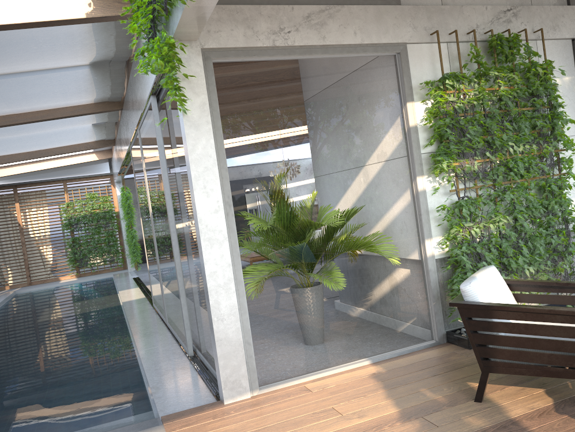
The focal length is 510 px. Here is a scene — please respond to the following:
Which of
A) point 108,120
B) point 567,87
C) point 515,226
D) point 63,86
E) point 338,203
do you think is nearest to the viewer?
point 338,203

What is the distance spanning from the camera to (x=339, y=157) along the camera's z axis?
4251 mm

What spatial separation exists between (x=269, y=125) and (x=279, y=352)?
179cm

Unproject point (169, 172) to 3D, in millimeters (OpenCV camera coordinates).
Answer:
(-1256, -463, 5427)

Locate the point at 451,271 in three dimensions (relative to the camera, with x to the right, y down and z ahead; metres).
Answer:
(1.49, 0.51, 4.67)

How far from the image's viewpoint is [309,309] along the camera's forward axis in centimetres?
413

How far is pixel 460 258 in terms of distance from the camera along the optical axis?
4.44 meters

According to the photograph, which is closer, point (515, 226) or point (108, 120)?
point (515, 226)

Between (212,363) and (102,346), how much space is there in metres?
2.63

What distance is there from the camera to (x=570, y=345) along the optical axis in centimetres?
293

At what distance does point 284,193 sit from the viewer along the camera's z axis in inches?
160

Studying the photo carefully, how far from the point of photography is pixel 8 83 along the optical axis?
6.82 metres

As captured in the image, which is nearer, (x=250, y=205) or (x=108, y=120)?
(x=250, y=205)

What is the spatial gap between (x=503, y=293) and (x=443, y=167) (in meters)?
1.43

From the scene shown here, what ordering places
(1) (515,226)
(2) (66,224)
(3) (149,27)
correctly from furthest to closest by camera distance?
(2) (66,224)
(1) (515,226)
(3) (149,27)

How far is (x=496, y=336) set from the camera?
3155mm

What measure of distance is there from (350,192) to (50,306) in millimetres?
8827

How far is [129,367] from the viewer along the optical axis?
5.48 m

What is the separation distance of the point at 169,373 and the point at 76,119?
6.39 metres

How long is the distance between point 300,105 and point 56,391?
142 inches

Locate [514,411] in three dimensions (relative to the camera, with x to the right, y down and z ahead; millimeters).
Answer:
(1360, 1169, 3072)

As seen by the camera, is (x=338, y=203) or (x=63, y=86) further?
(x=63, y=86)

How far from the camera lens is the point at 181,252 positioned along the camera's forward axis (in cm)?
539
